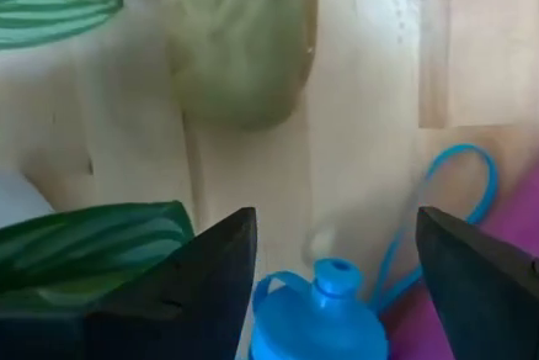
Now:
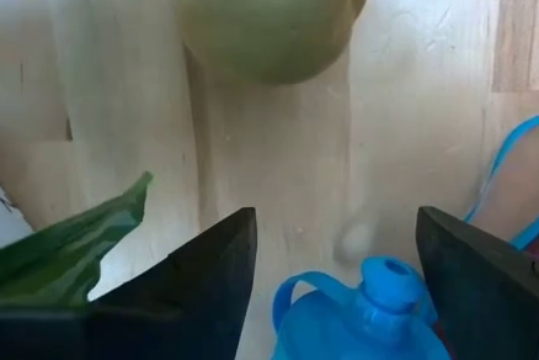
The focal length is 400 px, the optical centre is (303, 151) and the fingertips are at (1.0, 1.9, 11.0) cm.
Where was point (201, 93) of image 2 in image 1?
[193, 135]
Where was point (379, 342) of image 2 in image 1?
[330, 320]
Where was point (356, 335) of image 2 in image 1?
[314, 317]
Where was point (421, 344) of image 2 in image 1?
[361, 322]
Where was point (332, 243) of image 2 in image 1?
[300, 247]
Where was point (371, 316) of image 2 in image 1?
[321, 302]
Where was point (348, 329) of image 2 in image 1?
[309, 313]
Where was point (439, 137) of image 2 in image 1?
[380, 164]
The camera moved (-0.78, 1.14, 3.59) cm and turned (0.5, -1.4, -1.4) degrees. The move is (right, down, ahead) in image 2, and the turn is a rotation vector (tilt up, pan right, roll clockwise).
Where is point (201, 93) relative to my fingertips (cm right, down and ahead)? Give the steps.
Same point in image 1: (193, 135)
Lens distortion: small
With the camera's turn undone = (193, 135) rotated by (-0.5, 1.4, 1.4) degrees = (204, 136)
Parallax in y = 136 − 93 = 43 px
Pixels from centre = 136 − 151 = -15 px
Depth = (focal length × move down − pixels from centre × move ahead) ÷ parallax = (400 × 1.14 − (-15) × 3.59) ÷ 43 = (456 − (-53.85)) ÷ 43 = 509.85 ÷ 43 = 11.9 cm
Right of the camera = (x − centre x) × depth ÷ focal length = (201 − 303) × 11.9 ÷ 400 = -3.0 cm
Down from the camera = (y − centre y) × depth ÷ focal length = (93 − 151) × 11.9 ÷ 400 = -1.7 cm
Offset = (right, down, depth) − fingertips = (-3.0, -1.7, 11.9) − (1.0, 1.9, 11.0) = (-4.0, -3.6, 0.9) cm
Between the fingers? no
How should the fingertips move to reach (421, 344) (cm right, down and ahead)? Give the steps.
Same point in image 1: (361, 322)
Lens distortion: small
With the camera's turn undone = (361, 322) rotated by (-0.5, 1.4, 1.4) degrees = (367, 328)
Parallax in x = 367 − 421 = -54 px
Pixels from centre = 367 − 303 = 64 px
Depth = (focal length × move right − pixels from centre × move ahead) ÷ parallax = (400 × (-0.78) − 64 × 3.59) ÷ (-54) = (-312 − 229.76) ÷ (-54) = -541.76 ÷ (-54) = 10.0 cm
Right of the camera = (x − centre x) × depth ÷ focal length = (421 − 303) × 10.0 ÷ 400 = 3.0 cm
Down from the camera = (y − centre y) × depth ÷ focal length = (344 − 151) × 10.0 ÷ 400 = 4.8 cm
Offset = (right, down, depth) − fingertips = (3.0, 4.8, 10.0) − (1.0, 1.9, 11.0) = (2.0, 2.9, -1.0) cm
Between the fingers? no
